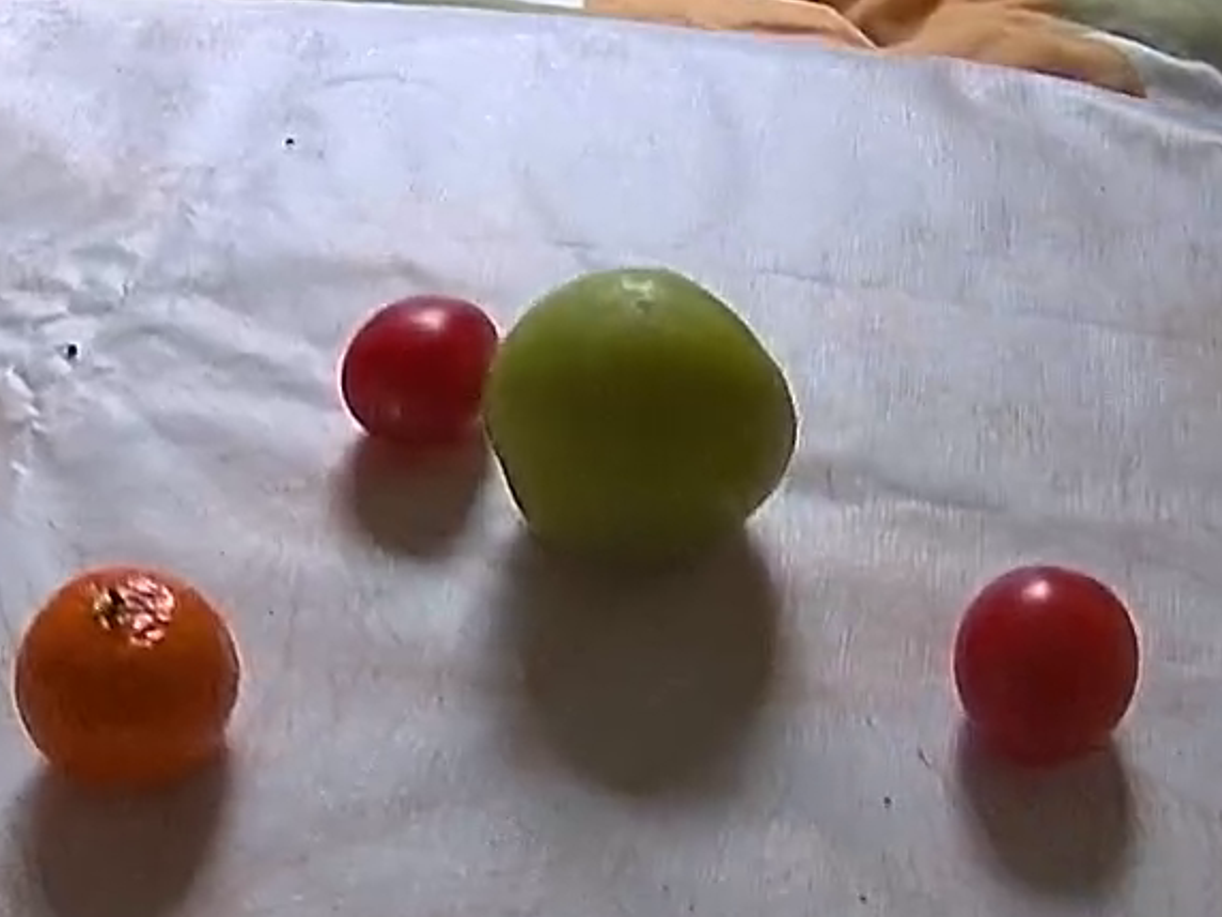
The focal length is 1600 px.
Q1. In the wrist camera image, does the large green apple need to be moved right or left to be at the mandarin?
A1. left

Q2. In this wrist photo, which way must the cloth seen at (800, 127) be shifted sideways to sit at the horizontal centre?
A2. left

Q3. If the gripper picked up the cloth seen at (800, 127), would it bring it closer to the camera or farther from the camera to place it at the mandarin?
A3. closer

Q4. To reach the cloth seen at (800, 127), which is stationary, would the large green apple move closer to the camera or farther from the camera?
A4. farther

Q5. In the robot's view, is the mandarin narrower than 7 centimetres? Reply YES or NO.
A5. YES

Q6. To get to the mandarin, does the cloth seen at (800, 127) need to travel up or down in the frame?
A6. down

